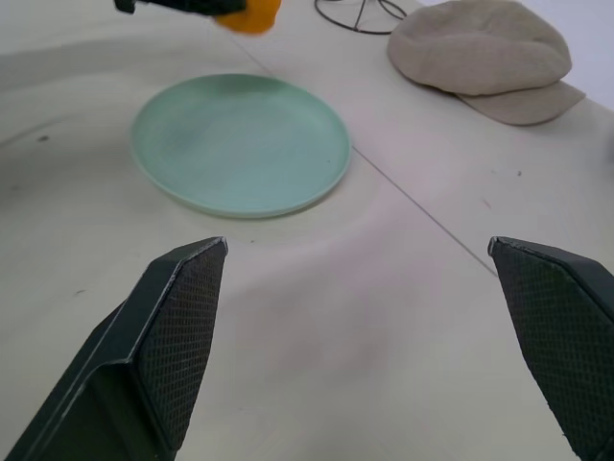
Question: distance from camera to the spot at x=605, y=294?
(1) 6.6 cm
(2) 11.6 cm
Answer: (1) 6.6 cm

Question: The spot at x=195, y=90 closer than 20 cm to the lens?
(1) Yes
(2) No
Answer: (2) No

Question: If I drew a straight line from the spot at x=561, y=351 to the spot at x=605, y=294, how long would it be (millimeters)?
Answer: 15 mm

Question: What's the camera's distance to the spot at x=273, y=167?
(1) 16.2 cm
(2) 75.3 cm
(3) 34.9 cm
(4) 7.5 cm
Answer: (3) 34.9 cm

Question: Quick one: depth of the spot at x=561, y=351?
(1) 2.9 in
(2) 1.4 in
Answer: (1) 2.9 in

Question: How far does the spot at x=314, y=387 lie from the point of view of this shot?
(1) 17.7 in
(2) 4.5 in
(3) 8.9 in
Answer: (3) 8.9 in

